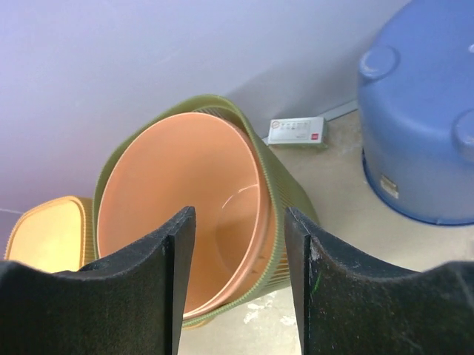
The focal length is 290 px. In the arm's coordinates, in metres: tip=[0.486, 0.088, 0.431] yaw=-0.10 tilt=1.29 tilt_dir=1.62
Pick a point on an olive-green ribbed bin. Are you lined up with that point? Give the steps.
Olive-green ribbed bin: at (231, 114)
Where the gripper would land if it went straight down: (359, 266)
Offset right in the image ~ -0.077 m
Offset up in the image ~ 0.154 m
Image right, in the arm's axes = (cos(yaw), sin(yaw)) = (cos(-0.10), sin(-0.10)) = (0.995, -0.100)
Image up, in the arm's axes = (-sin(yaw), cos(yaw)) = (0.100, 0.995)
Move = offset right * image right + offset up * image up = -0.077 * (0.995, -0.100) + 0.154 * (0.100, 0.995) = (-0.061, 0.161) m
Goal = tip + move = (0.486, 0.088) + (-0.061, 0.161) = (0.425, 0.249) m
Distance to move = sqrt((-0.061)**2 + 0.161**2) = 0.172 m
Lined up (within 0.02 m)? 0.172 >= 0.02, so no
